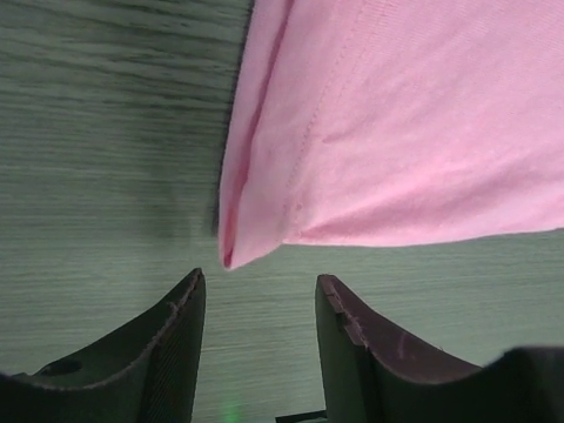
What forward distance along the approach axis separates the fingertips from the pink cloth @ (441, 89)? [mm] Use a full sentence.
Along the tool axis, the pink cloth @ (441, 89) sits beyond the tool tip by 33 millimeters.
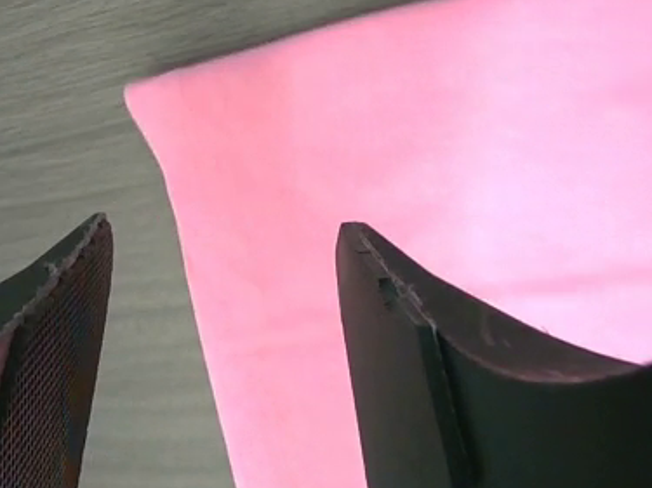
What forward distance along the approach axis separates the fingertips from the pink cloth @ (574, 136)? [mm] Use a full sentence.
Along the tool axis, the pink cloth @ (574, 136) sits beyond the tool tip by 62 millimeters.
